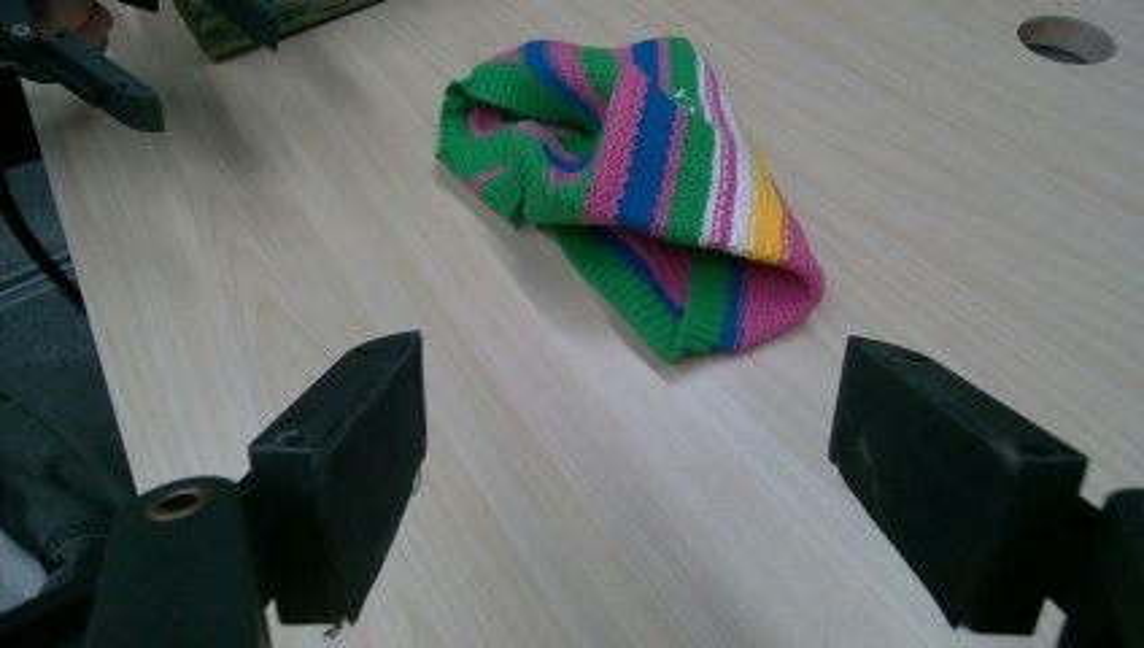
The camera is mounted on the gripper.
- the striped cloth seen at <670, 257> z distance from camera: 254 mm
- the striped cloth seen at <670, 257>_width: 106 mm
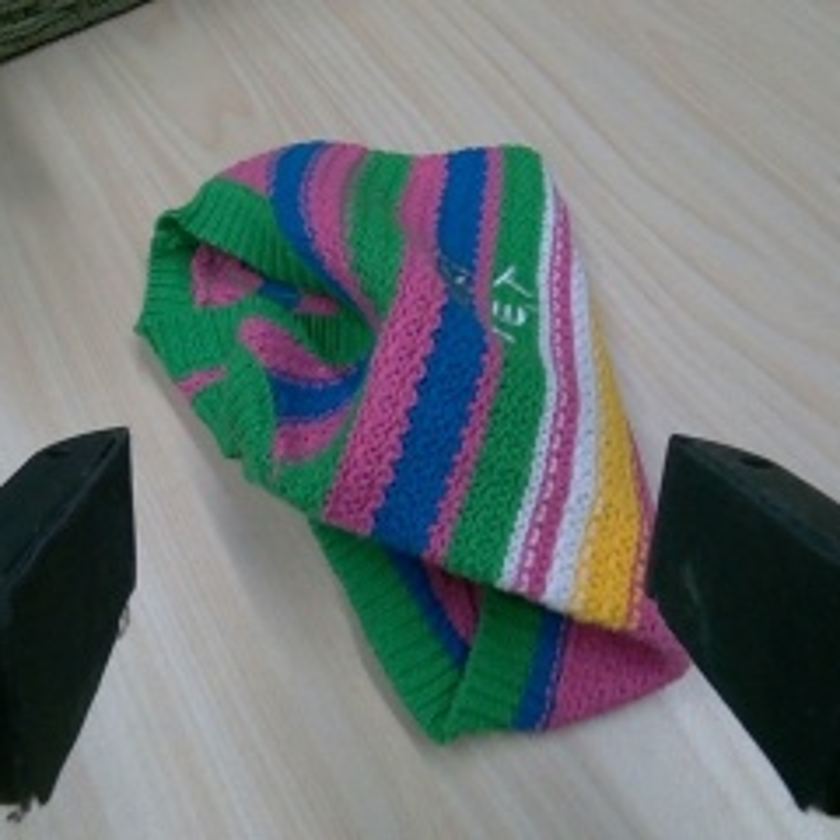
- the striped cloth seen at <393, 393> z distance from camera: 189 mm
